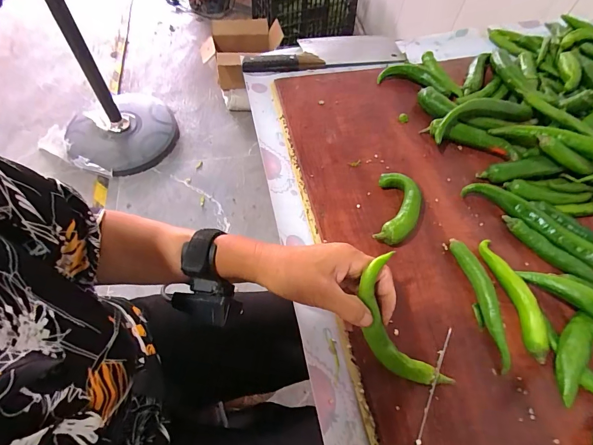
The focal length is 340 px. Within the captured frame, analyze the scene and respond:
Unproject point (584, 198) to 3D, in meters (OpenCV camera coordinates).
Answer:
(0.366, -0.031, 0.437)

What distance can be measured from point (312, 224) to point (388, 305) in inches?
5.87

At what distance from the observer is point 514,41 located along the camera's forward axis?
622 mm

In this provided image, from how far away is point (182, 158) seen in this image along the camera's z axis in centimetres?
134.4

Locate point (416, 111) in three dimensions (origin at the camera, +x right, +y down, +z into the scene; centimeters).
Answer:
(18.5, -17.1, 53.1)

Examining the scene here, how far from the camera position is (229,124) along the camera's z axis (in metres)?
1.479

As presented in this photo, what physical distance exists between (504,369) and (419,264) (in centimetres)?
13.1

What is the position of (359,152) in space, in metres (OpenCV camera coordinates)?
(0.089, -0.099, 0.485)

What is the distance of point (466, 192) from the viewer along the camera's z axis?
17.62 inches

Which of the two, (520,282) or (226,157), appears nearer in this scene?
(520,282)

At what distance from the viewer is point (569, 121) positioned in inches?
18.29

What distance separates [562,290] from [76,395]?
0.445 m

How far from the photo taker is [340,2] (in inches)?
69.72

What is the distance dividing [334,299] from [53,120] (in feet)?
5.120

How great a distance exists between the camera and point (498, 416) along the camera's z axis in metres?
0.324

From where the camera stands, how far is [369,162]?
0.476m

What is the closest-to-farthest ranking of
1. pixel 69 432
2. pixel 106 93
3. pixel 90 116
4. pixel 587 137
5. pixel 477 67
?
pixel 69 432 < pixel 587 137 < pixel 477 67 < pixel 106 93 < pixel 90 116

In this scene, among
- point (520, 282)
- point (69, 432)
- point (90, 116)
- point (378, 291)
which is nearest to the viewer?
point (69, 432)

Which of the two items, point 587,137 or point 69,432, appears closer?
point 69,432

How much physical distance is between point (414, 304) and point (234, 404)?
496 mm

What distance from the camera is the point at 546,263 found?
0.403m

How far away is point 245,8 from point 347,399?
6.759 ft

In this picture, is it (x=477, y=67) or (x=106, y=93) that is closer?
(x=477, y=67)
